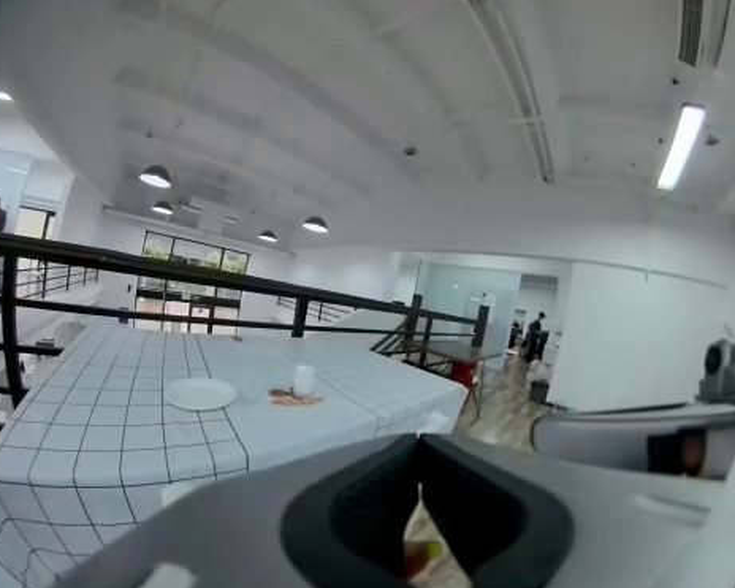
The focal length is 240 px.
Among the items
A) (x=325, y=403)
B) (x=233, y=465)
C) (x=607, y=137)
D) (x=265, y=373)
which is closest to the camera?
(x=233, y=465)

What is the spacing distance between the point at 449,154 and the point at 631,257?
296.5 centimetres

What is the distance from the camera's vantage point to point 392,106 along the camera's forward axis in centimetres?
267.6

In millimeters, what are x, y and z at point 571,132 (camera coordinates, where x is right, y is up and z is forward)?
(2283, 2020, 1920)

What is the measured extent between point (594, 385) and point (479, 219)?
2.91m

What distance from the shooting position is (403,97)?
2.47 meters

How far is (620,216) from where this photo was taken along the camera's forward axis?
2.04 meters

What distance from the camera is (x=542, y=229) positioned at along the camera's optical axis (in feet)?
8.96

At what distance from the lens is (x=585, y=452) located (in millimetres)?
57

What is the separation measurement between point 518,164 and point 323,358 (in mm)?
3762

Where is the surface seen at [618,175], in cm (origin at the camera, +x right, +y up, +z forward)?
(330.5, 176.9, 201.0)

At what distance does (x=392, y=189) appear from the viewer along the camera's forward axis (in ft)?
14.96

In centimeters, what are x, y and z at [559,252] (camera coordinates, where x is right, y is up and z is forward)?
(252.2, 61.0, 253.9)

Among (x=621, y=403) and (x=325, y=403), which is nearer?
(x=325, y=403)

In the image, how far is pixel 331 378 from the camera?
28.81 inches

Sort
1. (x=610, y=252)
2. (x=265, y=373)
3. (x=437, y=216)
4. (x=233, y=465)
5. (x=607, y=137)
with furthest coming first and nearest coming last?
1. (x=437, y=216)
2. (x=610, y=252)
3. (x=607, y=137)
4. (x=265, y=373)
5. (x=233, y=465)

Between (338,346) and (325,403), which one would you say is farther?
(338,346)

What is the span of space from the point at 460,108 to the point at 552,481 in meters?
3.44

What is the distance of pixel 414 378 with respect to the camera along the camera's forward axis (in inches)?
34.31

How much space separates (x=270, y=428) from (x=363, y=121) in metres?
3.78

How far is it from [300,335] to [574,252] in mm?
3346

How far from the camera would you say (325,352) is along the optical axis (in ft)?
3.38

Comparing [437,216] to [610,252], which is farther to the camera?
[437,216]
